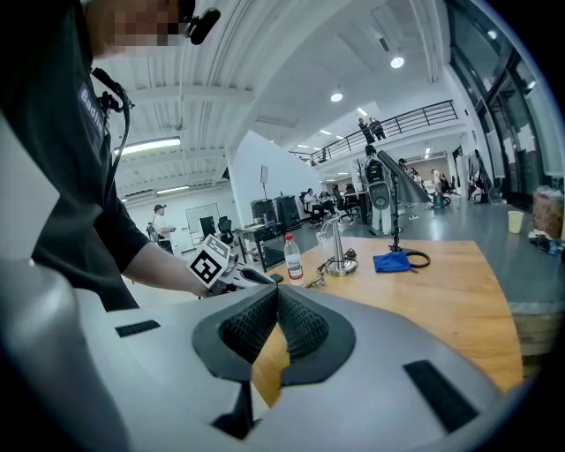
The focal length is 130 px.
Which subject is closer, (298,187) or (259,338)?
(259,338)

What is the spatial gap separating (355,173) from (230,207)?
14.640 feet

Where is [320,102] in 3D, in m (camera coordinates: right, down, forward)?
(1.148, -3.598, 3.089)

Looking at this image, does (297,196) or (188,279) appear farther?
(297,196)

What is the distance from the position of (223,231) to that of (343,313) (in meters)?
4.17

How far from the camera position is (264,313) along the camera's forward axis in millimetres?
84

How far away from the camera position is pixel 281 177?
12.733 ft

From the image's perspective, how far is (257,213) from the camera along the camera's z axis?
10.799 feet

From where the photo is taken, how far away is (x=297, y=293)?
0.292 ft

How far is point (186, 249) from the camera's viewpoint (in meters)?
3.94

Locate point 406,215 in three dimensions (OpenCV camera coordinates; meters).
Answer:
(3.073, -0.187, 2.595)

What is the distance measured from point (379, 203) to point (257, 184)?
282.8 centimetres

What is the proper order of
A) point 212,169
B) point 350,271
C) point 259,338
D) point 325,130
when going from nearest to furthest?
point 259,338 → point 350,271 → point 212,169 → point 325,130

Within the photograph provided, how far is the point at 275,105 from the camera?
9.514ft

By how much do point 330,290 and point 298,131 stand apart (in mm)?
5056

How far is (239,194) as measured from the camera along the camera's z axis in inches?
125.33

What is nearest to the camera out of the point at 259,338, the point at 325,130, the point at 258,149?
the point at 259,338

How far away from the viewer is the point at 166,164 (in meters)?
2.80

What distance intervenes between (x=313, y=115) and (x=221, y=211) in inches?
178.99

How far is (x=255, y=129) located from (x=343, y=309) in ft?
15.01

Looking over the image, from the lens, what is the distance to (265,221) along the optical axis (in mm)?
2322

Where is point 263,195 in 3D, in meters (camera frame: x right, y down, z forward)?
(-0.513, -0.758, 3.558)
